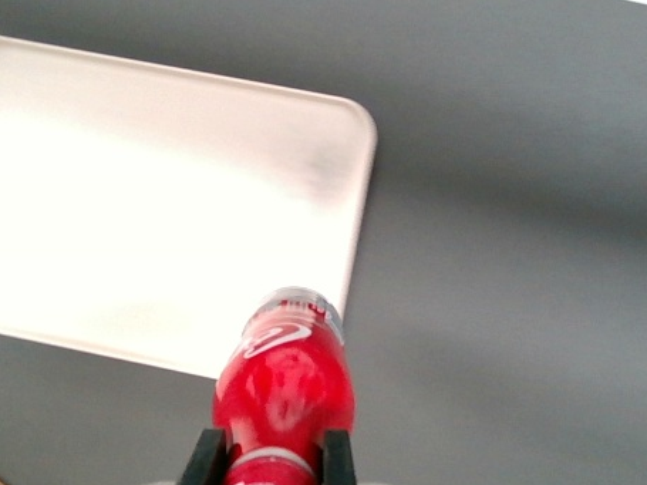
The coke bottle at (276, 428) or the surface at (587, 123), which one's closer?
The coke bottle at (276, 428).
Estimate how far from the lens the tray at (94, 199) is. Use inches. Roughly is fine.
Approx. 20 in.
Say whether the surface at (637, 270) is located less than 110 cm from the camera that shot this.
Yes.
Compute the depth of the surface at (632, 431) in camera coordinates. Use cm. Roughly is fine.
Approx. 50 cm.
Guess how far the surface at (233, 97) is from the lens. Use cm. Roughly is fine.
Approx. 49 cm.
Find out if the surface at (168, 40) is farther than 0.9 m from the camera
No.
